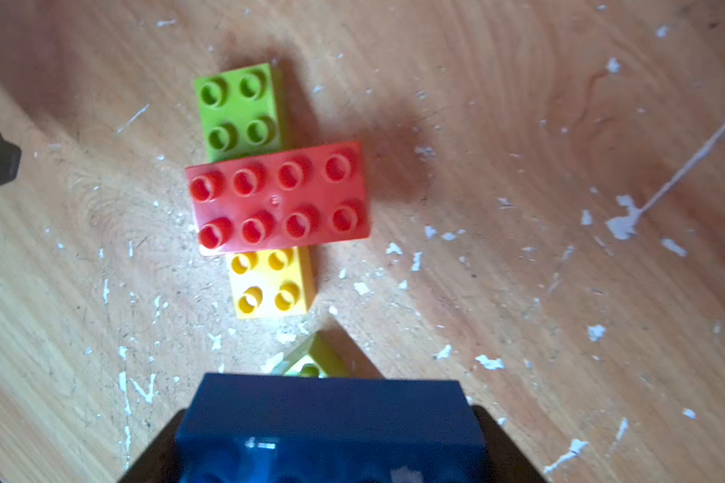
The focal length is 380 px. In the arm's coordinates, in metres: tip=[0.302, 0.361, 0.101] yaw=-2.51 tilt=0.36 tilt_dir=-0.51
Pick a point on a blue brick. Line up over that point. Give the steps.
Blue brick: at (295, 450)
Where the gripper would land: (334, 430)
Offset right in the picture ≈ -0.003 m
Offset up in the picture ≈ 0.013 m (as if seen from straight overhead; perspective puts the point's pixel below the landing spot)
Picture right, in the arm's axes = (cos(yaw), sin(yaw)) = (cos(-2.51), sin(-2.51)) = (-0.807, -0.590)
Picture up, in the arm's axes = (-sin(yaw), cos(yaw)) = (0.590, -0.807)
Move = offset right × picture right + offset up × picture up = -0.003 × (-0.807, -0.590) + 0.013 × (0.590, -0.807) = (0.010, -0.009) m
Goal = tip + move = (0.302, 0.361) + (0.010, -0.009) = (0.312, 0.352) m
Distance to move = √(0.010² + (-0.009)²) = 0.013 m
Already lined up (within 0.02 m)? 0.013 < 0.02, so yes
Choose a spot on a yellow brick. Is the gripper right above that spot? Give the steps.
Yellow brick: at (272, 281)
Where the gripper would land: (334, 430)
Offset right in the picture ≈ -0.036 m
Offset up in the picture ≈ 0.014 m
Picture right, in the arm's axes = (cos(yaw), sin(yaw)) = (cos(-2.51), sin(-2.51)) = (-0.807, -0.590)
Picture up, in the arm's axes = (-sin(yaw), cos(yaw)) = (0.590, -0.807)
Move = offset right × picture right + offset up × picture up = -0.036 × (-0.807, -0.590) + 0.014 × (0.590, -0.807) = (0.037, 0.010) m
Goal = tip + move = (0.302, 0.361) + (0.037, 0.010) = (0.339, 0.371) m
Distance to move = √(0.037² + 0.010²) = 0.038 m
Lined up (within 0.02 m)? 0.038 ≥ 0.02, so no
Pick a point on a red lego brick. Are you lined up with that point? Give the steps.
Red lego brick: at (280, 201)
Where the gripper would land: (334, 430)
Offset right in the picture ≈ -0.025 m
Offset up in the picture ≈ 0.048 m
Picture right, in the arm's axes = (cos(yaw), sin(yaw)) = (cos(-2.51), sin(-2.51)) = (-0.807, -0.590)
Picture up, in the arm's axes = (-sin(yaw), cos(yaw)) = (0.590, -0.807)
Move = offset right × picture right + offset up × picture up = -0.025 × (-0.807, -0.590) + 0.048 × (0.590, -0.807) = (0.048, -0.024) m
Goal = tip + move = (0.302, 0.361) + (0.048, -0.024) = (0.350, 0.337) m
Distance to move = √(0.048² + (-0.024)²) = 0.054 m
Lined up (within 0.02 m)? 0.054 ≥ 0.02, so no
